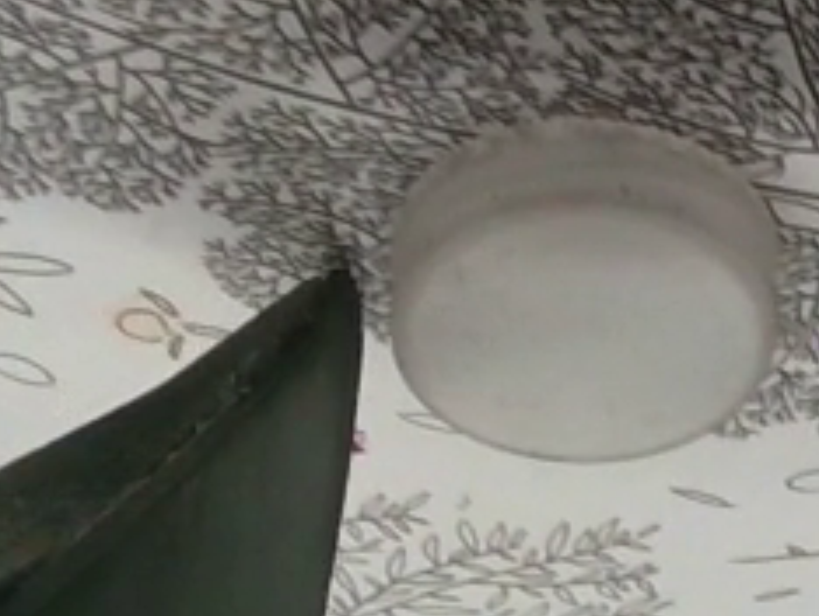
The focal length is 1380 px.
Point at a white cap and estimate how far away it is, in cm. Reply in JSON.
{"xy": [582, 264], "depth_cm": 13.2}
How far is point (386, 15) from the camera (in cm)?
12.5
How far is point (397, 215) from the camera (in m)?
0.142
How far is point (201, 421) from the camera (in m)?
0.101
